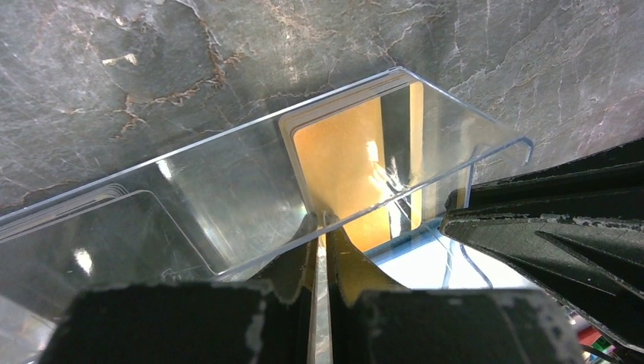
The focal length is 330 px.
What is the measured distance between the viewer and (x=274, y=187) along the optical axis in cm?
14.6

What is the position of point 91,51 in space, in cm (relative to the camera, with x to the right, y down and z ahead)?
(-6.7, -3.8, 9.2)

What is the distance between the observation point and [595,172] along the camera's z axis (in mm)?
108

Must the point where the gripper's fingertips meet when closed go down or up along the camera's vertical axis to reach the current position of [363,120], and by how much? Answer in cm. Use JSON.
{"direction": "up", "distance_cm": 4.4}

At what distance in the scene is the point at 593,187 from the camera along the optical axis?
10.9 cm

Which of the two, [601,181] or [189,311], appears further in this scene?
[601,181]

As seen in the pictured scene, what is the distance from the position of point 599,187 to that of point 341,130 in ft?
0.300

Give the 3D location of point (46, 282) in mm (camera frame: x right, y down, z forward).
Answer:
(-111, 39, 129)

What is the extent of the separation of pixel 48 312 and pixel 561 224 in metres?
0.202

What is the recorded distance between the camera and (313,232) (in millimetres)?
121

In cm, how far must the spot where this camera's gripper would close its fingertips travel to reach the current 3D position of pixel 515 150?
13.0

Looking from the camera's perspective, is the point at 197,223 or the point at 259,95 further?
the point at 197,223

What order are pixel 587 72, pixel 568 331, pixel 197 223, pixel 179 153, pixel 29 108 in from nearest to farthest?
pixel 568 331, pixel 29 108, pixel 179 153, pixel 197 223, pixel 587 72

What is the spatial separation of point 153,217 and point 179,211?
0.033 ft

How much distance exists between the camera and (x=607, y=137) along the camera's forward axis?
0.229 meters

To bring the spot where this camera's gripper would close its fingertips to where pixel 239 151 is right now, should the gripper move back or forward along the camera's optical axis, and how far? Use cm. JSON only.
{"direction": "back", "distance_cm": 2.0}

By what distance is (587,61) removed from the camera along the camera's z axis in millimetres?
173

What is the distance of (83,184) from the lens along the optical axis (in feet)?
0.374

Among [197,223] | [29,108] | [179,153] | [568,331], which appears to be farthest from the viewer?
[197,223]

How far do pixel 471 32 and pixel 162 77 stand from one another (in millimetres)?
120

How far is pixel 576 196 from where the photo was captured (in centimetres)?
10.7

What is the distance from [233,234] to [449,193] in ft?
0.335

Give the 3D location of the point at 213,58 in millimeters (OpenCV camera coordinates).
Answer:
(-37, -40, 105)

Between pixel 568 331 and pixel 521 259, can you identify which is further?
pixel 521 259

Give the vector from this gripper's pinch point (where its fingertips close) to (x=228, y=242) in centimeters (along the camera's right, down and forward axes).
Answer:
(-4.4, 0.9, 0.4)

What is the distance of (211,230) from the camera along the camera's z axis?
146 mm

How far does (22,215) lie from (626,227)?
0.195 metres
